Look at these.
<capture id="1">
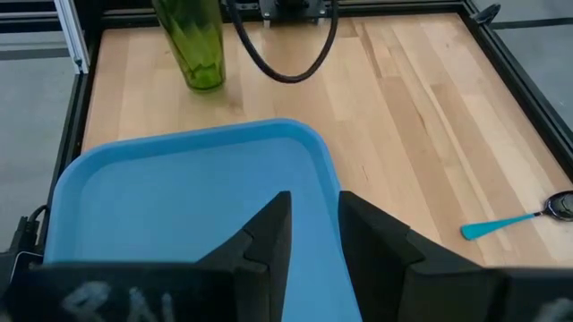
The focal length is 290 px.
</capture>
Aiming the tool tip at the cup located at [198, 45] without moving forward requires 5.2 in to the left and 2.6 in up.
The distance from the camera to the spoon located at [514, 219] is 15.9 in.
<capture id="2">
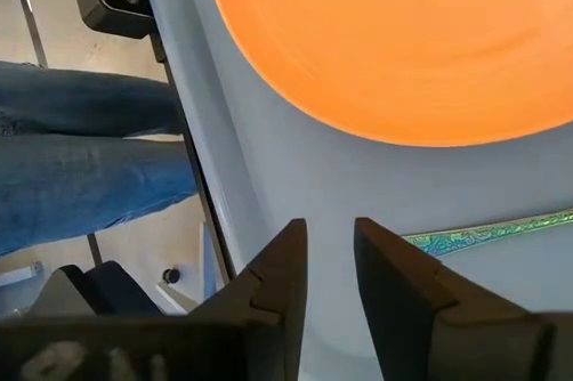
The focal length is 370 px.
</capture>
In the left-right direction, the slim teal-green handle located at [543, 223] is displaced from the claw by 4.0 in to the right.
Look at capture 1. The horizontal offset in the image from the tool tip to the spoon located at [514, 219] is 12.2 in to the right.
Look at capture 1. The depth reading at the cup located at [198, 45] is 16.0 in.
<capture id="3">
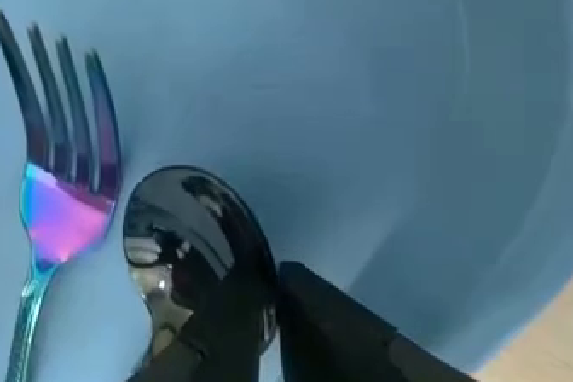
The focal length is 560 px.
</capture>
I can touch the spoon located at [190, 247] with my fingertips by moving 0.7 in to the left, 0.1 in up and 0.4 in forward.
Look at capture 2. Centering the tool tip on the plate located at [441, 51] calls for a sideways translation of 2.2 in to the right.
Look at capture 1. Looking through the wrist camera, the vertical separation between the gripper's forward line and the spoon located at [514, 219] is 6.4 in down.
